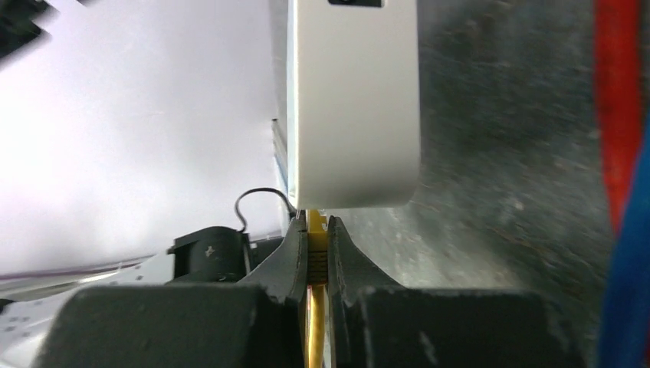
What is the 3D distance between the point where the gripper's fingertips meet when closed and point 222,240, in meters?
0.240

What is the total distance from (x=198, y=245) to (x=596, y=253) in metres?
0.347

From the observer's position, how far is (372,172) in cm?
6.1

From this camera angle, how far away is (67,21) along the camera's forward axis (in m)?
0.455

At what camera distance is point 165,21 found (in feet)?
1.597

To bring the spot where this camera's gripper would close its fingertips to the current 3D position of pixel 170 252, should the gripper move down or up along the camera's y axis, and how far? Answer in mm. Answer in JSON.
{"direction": "down", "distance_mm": 56}

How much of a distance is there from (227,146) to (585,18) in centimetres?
60.4

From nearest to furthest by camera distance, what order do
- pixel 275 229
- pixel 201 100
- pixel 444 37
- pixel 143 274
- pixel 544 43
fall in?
1. pixel 544 43
2. pixel 444 37
3. pixel 143 274
4. pixel 201 100
5. pixel 275 229

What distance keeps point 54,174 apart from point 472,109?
68.1 centimetres

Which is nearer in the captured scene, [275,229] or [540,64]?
[540,64]

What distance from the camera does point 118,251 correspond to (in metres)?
0.675

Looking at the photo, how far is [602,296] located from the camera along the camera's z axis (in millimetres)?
71

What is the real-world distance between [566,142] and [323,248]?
0.069 metres

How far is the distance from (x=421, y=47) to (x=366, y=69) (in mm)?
76

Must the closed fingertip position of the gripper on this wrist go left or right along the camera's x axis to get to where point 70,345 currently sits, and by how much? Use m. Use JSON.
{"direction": "left", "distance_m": 0.022}

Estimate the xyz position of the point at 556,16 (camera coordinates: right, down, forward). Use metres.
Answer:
(0.050, -0.036, 0.071)

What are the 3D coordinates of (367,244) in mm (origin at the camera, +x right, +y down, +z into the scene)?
(28, 38, 214)

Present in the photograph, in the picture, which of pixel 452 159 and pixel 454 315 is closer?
pixel 454 315

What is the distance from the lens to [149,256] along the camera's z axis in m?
0.699

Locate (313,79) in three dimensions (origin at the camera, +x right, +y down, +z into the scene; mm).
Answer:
(-2, -18, 57)

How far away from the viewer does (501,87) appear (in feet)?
0.290

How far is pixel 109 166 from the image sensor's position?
579 mm

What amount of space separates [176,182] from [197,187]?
0.128ft

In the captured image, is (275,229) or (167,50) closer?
(167,50)

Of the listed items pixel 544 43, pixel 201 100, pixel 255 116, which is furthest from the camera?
pixel 255 116

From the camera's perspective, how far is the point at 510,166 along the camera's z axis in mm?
90

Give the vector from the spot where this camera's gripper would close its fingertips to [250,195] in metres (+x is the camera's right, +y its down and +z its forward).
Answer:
(-0.151, 0.005, 0.539)
